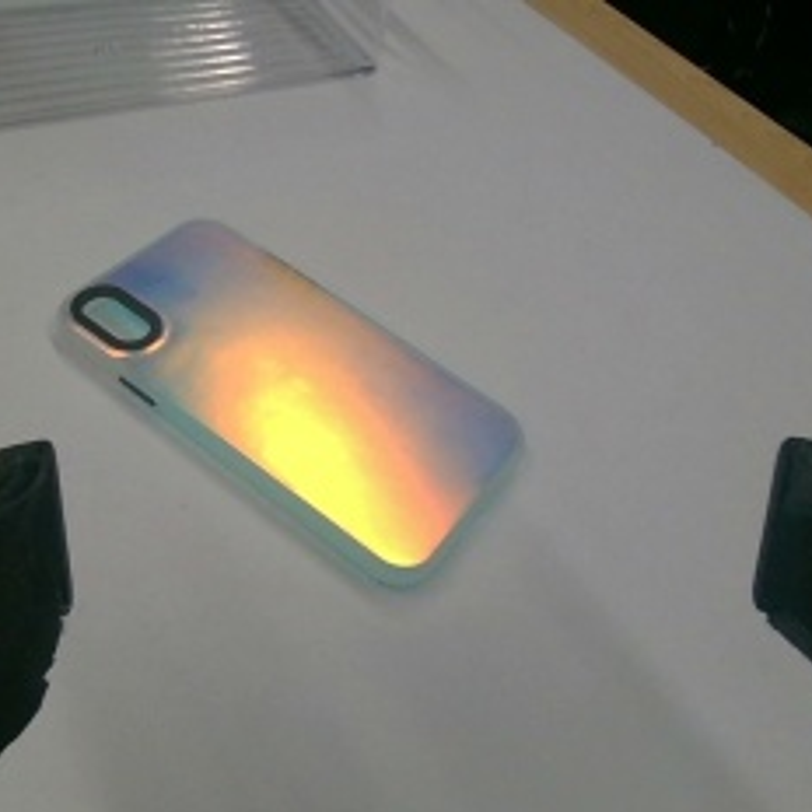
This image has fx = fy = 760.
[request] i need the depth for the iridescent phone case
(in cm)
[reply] 23.8
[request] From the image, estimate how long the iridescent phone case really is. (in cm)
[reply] 14.4
